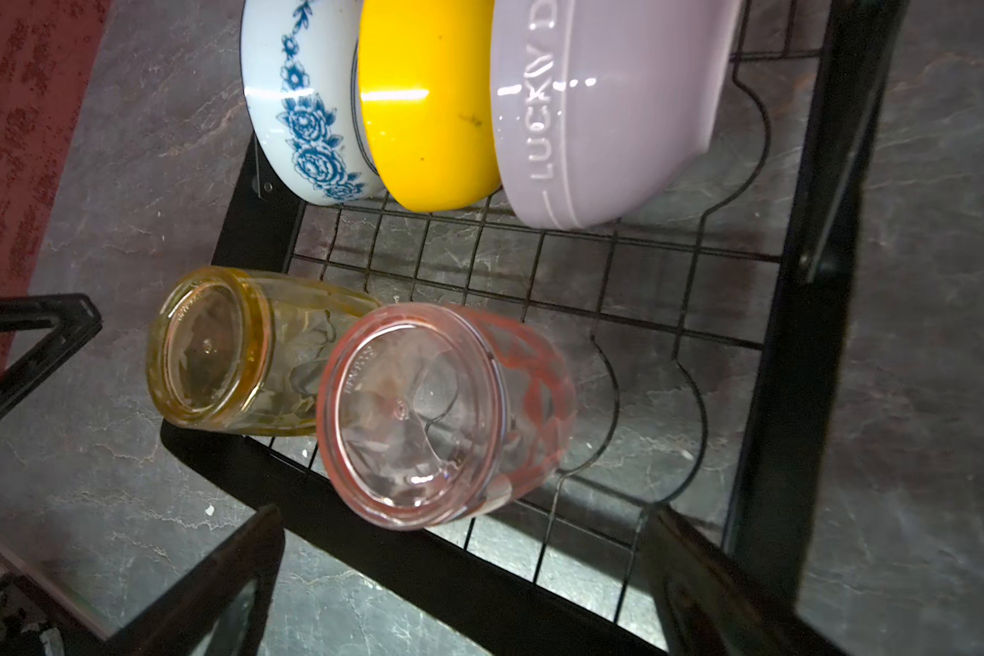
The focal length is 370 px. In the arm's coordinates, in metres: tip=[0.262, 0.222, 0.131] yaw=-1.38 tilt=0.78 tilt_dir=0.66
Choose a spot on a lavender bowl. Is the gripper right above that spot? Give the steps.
Lavender bowl: at (604, 71)
Spot straight below the gripper: (545, 462)
Error right in the picture ≈ 0.045 m
Error up in the picture ≈ 0.118 m
Picture right, in the arm's axes = (cos(yaw), sin(yaw)) = (cos(-1.38), sin(-1.38)) = (0.190, -0.982)
Picture up, in the arm's axes = (-sin(yaw), cos(yaw)) = (0.982, 0.190)
Move = error right × picture right + error up × picture up = 0.045 × (0.190, -0.982) + 0.118 × (0.982, 0.190) = (0.124, -0.022) m
New position = tip + move = (0.262, 0.222) + (0.124, -0.022) = (0.386, 0.200) m
Distance to move = √(0.124² + (-0.022)²) = 0.126 m
Lined up (within 0.02 m)? 0.126 ≥ 0.02, so no
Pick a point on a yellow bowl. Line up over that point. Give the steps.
Yellow bowl: at (422, 39)
Spot straight below the gripper: (545, 462)
Error right in the picture ≈ -0.014 m
Error up in the picture ≈ 0.152 m
Picture right, in the arm's axes = (cos(yaw), sin(yaw)) = (cos(-1.38), sin(-1.38)) = (0.190, -0.982)
Picture up, in the arm's axes = (-sin(yaw), cos(yaw)) = (0.982, 0.190)
Move = error right × picture right + error up × picture up = -0.014 × (0.190, -0.982) + 0.152 × (0.982, 0.190) = (0.147, 0.043) m
New position = tip + move = (0.262, 0.222) + (0.147, 0.043) = (0.409, 0.265) m
Distance to move = √(0.147² + 0.043²) = 0.153 m
Lined up already (within 0.02 m)? 0.153 ≥ 0.02, so no
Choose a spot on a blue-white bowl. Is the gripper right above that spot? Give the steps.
Blue-white bowl: at (298, 35)
Spot straight below the gripper: (545, 462)
Error right in the picture ≈ -0.072 m
Error up in the picture ≈ 0.173 m
Picture right, in the arm's axes = (cos(yaw), sin(yaw)) = (cos(-1.38), sin(-1.38)) = (0.190, -0.982)
Picture up, in the arm's axes = (-sin(yaw), cos(yaw)) = (0.982, 0.190)
Move = error right × picture right + error up × picture up = -0.072 × (0.190, -0.982) + 0.173 × (0.982, 0.190) = (0.156, 0.104) m
New position = tip + move = (0.262, 0.222) + (0.156, 0.104) = (0.418, 0.326) m
Distance to move = √(0.156² + 0.104²) = 0.187 m
Lined up (within 0.02 m)? 0.187 ≥ 0.02, so no
